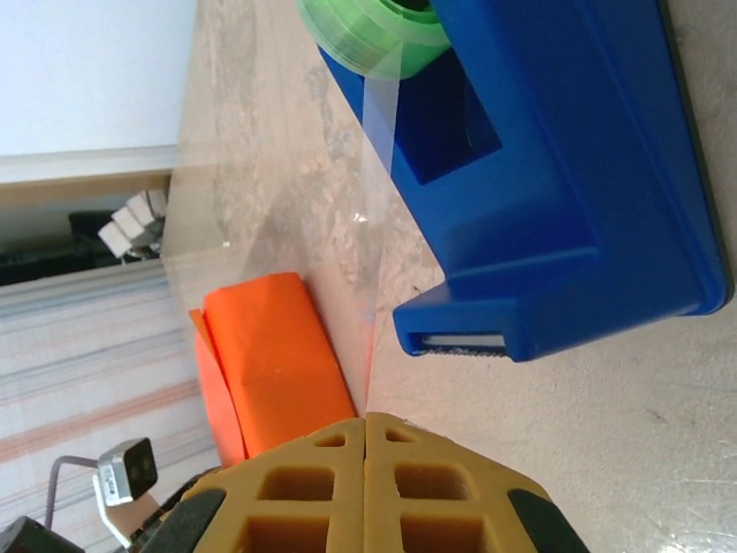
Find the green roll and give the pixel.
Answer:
[369,29]

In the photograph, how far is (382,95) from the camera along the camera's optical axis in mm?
112

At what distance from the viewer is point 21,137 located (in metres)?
0.527

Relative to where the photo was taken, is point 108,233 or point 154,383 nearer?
point 154,383

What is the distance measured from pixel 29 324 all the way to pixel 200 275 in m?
0.411

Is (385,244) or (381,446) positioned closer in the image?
(381,446)

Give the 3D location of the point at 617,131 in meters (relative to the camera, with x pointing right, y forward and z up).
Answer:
(0.053, 0.095, 0.030)

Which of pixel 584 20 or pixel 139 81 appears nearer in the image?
pixel 584 20

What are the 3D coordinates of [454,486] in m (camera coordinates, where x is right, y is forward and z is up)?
(0.014, 0.073, -0.034)

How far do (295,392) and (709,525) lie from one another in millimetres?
215

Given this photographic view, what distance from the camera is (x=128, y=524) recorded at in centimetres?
36.2

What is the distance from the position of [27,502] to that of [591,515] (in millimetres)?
878

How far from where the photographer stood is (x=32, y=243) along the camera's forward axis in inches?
134.03

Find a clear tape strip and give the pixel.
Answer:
(374,196)

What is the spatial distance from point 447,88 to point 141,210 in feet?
10.095

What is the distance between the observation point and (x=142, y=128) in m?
0.590

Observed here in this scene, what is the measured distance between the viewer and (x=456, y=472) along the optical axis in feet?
0.234

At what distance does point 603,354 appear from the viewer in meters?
0.145

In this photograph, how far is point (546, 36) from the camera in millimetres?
89
